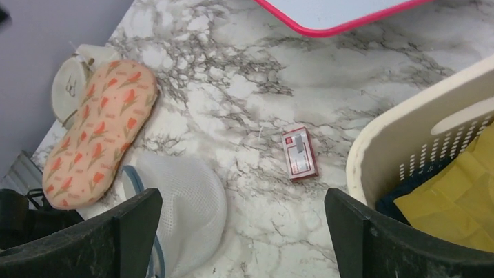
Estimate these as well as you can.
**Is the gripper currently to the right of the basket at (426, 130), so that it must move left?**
no

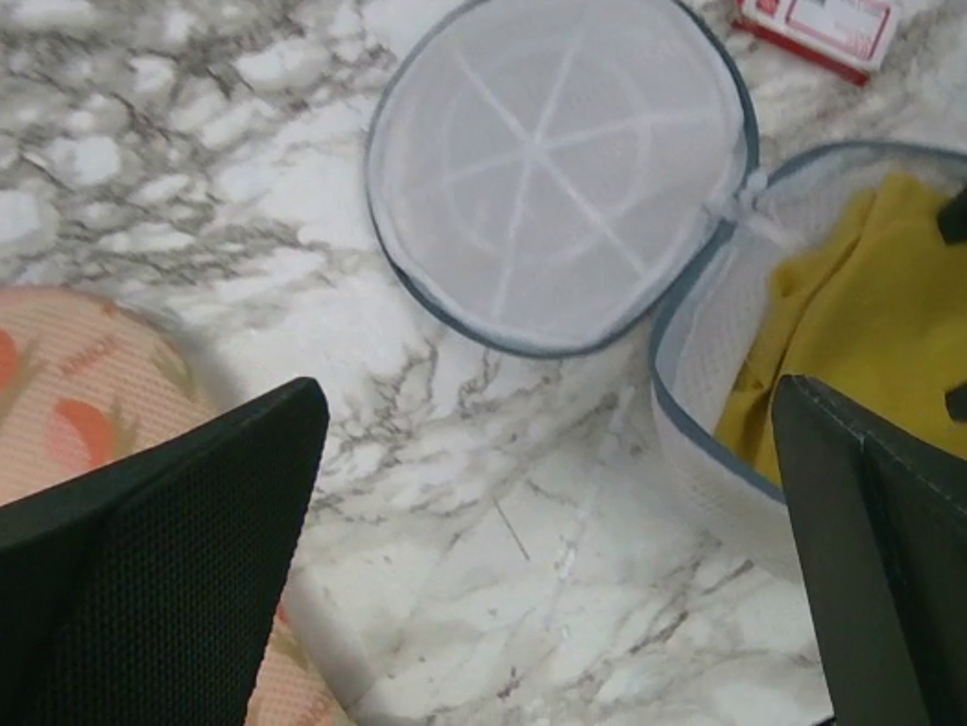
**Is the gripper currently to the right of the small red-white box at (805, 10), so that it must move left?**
no

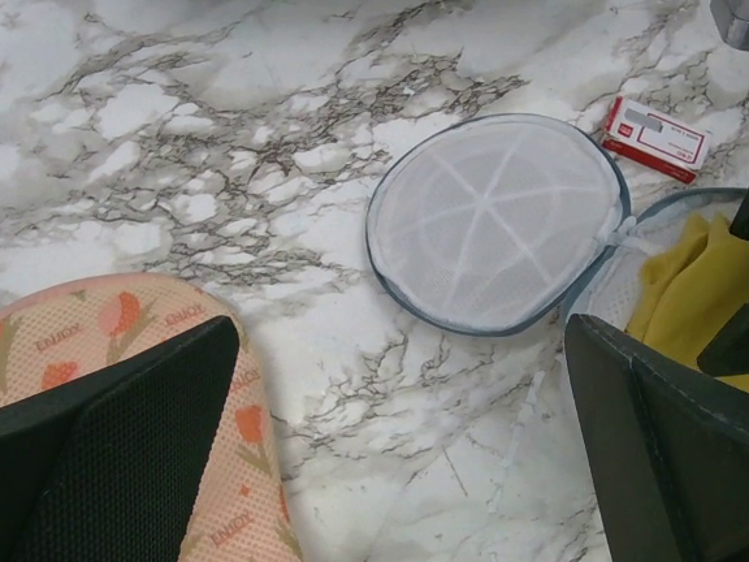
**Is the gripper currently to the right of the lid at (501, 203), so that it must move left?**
no

